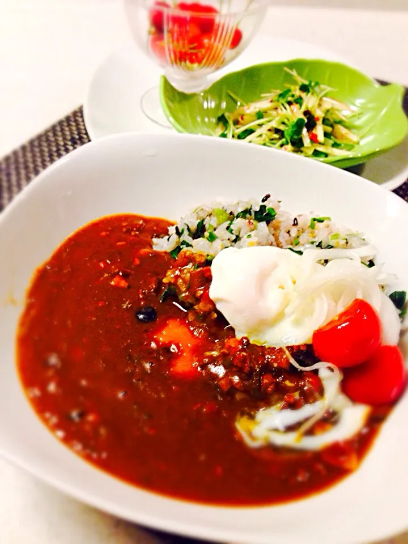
Input: what is distance of pixel <210, 305> to the camera
Output: It's about 27.5 cm away.
Input: How far would I have to move to get from pixel <327, 408> to the cherry tomato at pixel <349, 335> in a straight line?
Output: It's about 2.8 cm.
Input: Estimate the distance between the camera and the cherry tomato at pixel <349, 335>.
Output: About 24.4 cm.
Input: Where along the depth axis is pixel <327, 408>, counting from the camera?
Output: Roughly 24.4 cm from the viewpoint.
Input: For the log: distance between pixel <369, 408> and pixel <257, 452>?
Output: It's about 4.5 cm.
Input: Are the camera and pixel <369, 408> less than 20 cm apart?
Output: No
Input: distance camera pixel <257, 452>
Output: About 22.9 cm from the camera.
